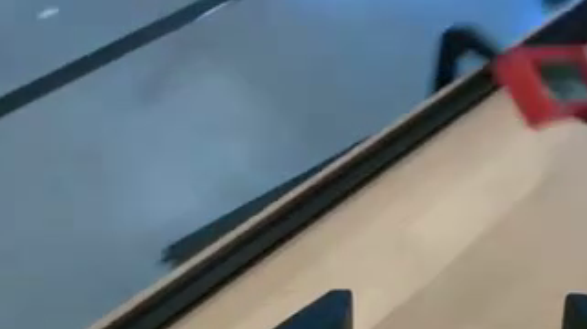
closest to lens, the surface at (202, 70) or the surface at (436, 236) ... The surface at (436, 236)
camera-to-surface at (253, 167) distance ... 1.60m
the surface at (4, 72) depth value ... 1.88m
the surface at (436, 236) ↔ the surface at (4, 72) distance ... 1.71m
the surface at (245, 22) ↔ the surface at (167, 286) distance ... 1.61m
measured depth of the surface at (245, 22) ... 1.97m
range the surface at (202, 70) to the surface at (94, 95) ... 0.30m
